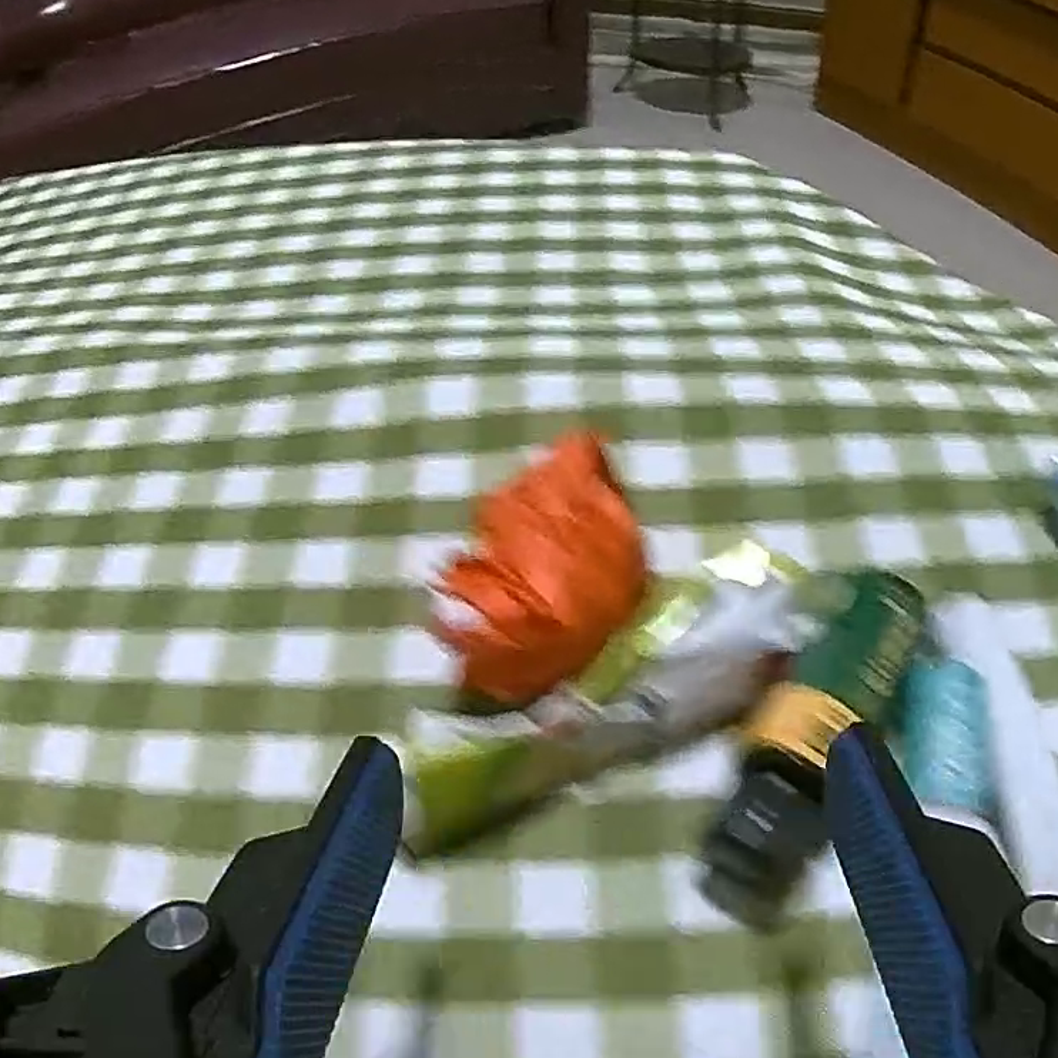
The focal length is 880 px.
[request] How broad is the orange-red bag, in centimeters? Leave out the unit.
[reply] 4.5
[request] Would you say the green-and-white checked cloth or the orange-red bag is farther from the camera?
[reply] green-and-white checked cloth
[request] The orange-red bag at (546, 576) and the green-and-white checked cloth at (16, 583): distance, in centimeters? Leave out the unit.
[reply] 15.8
